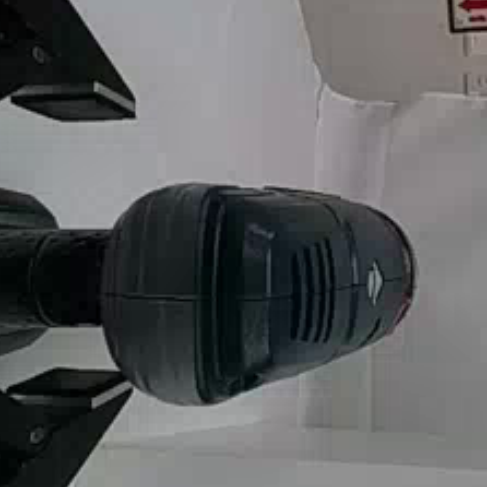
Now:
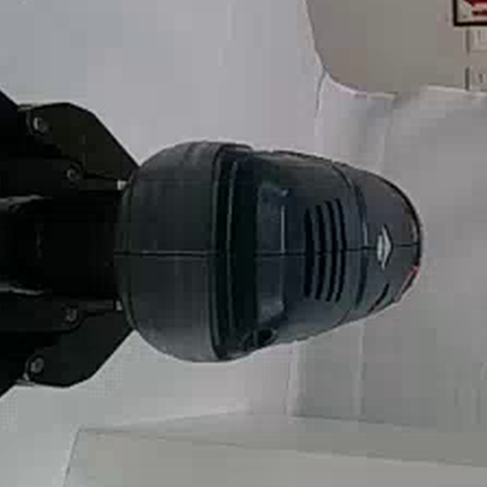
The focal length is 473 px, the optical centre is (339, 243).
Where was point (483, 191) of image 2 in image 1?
[486, 195]
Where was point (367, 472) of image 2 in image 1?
[375, 480]
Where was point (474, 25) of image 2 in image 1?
[471, 30]
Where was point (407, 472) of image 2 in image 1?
[414, 479]
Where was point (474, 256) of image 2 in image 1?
[480, 261]
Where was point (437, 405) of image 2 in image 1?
[449, 411]
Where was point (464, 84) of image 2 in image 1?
[462, 89]
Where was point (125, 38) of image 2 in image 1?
[125, 60]
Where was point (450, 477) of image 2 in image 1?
[458, 482]
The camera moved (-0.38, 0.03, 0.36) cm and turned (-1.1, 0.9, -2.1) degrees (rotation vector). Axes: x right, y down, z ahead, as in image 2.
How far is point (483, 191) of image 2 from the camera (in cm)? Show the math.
In image 1: (486, 195)
Lens distortion: small
With the camera's turn undone = (486, 195) rotated by (1.1, -0.9, 2.1) degrees = (480, 191)
Parallax in x = 480 − 483 = -3 px, too small to triangulate
Depth by eye ≈ 89.3 cm
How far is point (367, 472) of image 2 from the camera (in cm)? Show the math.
In image 1: (375, 480)
Lens distortion: small
With the camera's turn undone = (375, 480) rotated by (1.1, -0.9, 2.1) degrees = (359, 470)
Parallax in x = 359 − 367 = -8 px, too small to triangulate
Depth by eye ≈ 23.5 cm
